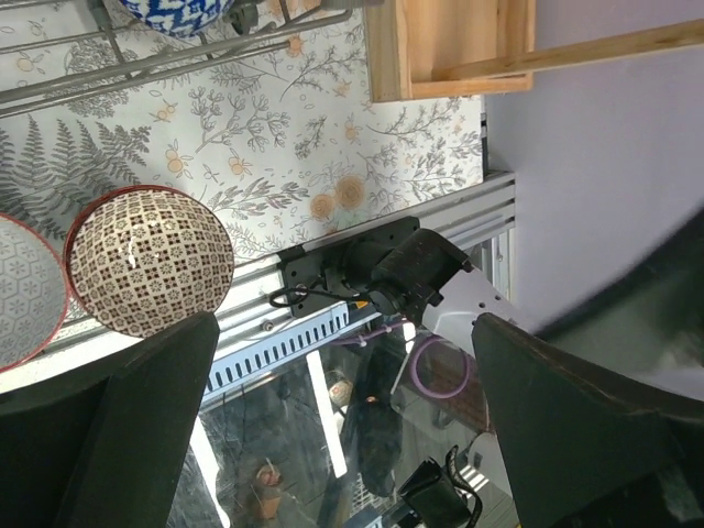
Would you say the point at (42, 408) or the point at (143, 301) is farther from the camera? The point at (143, 301) is further.
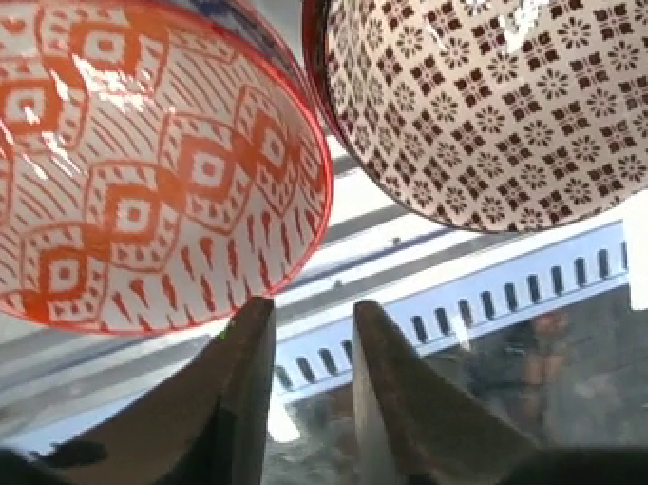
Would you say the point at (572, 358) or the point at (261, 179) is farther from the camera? The point at (572, 358) is further.
